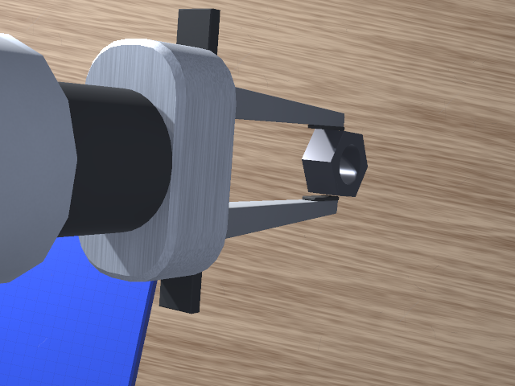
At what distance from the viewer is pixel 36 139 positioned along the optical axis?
25.4 cm

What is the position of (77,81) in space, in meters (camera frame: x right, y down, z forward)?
(-0.274, -0.170, 1.387)

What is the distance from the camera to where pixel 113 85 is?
339 millimetres

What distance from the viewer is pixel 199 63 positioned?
333 mm

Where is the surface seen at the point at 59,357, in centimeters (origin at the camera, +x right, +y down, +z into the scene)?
(-14.9, 12.4, 68.3)

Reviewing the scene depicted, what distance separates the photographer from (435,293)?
135.7cm

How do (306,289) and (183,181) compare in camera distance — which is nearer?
(183,181)

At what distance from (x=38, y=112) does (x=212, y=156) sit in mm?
93

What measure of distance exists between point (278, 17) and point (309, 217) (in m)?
0.999

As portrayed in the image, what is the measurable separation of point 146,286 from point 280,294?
68.7 cm

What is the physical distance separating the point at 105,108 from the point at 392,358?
1.113 meters

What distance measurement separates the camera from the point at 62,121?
26.4 centimetres

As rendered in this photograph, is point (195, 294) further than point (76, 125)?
Yes

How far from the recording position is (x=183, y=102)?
0.322m

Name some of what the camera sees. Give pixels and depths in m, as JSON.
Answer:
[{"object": "nut", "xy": [328, 161], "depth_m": 0.440}]

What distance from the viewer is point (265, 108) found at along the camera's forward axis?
39.1cm

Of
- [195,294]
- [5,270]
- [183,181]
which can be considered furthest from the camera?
[195,294]

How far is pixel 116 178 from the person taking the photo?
0.298 meters
